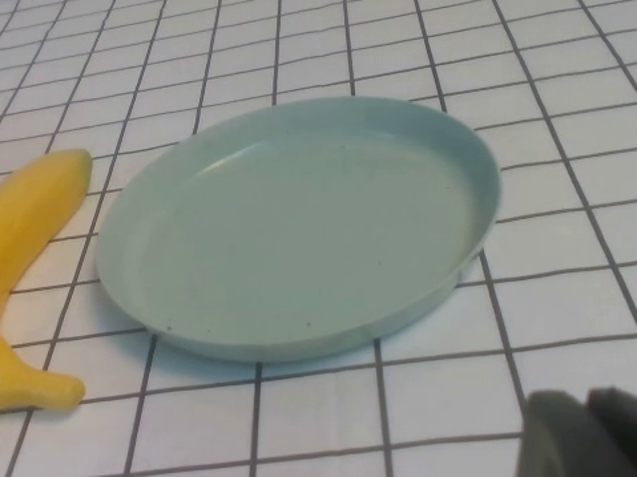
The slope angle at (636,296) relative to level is 0°.
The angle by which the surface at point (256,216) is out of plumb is 89°.
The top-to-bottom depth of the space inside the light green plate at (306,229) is 0.6 in.
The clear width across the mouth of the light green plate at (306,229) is 7.5 in.
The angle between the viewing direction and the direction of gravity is 54°.
